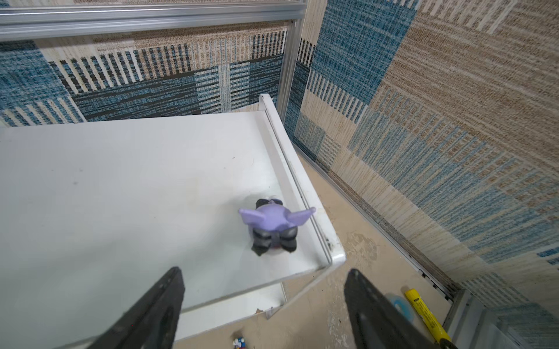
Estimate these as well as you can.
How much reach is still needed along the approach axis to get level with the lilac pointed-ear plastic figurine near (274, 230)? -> 3.6 centimeters
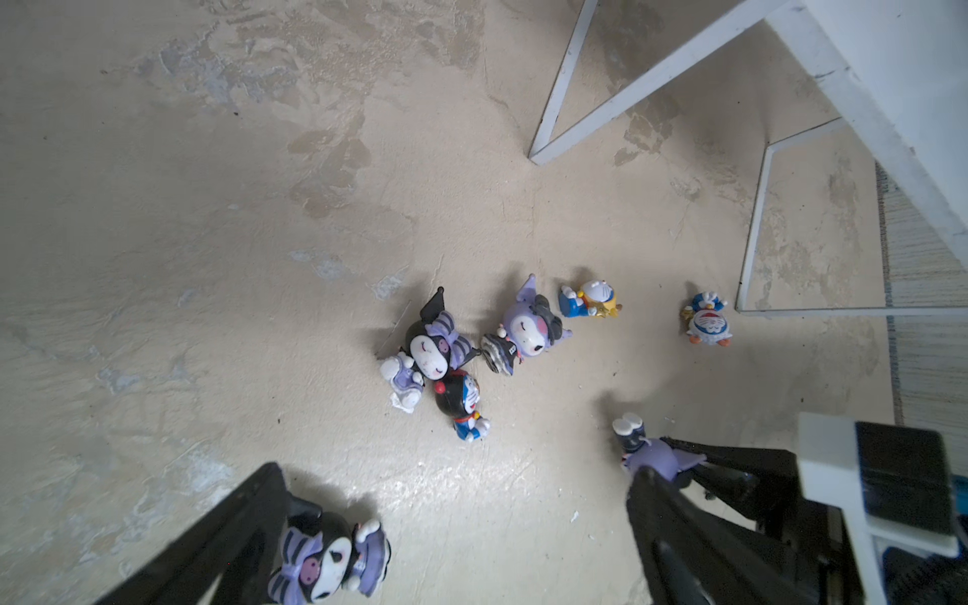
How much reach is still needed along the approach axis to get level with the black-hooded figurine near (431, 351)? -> 10.3 centimeters
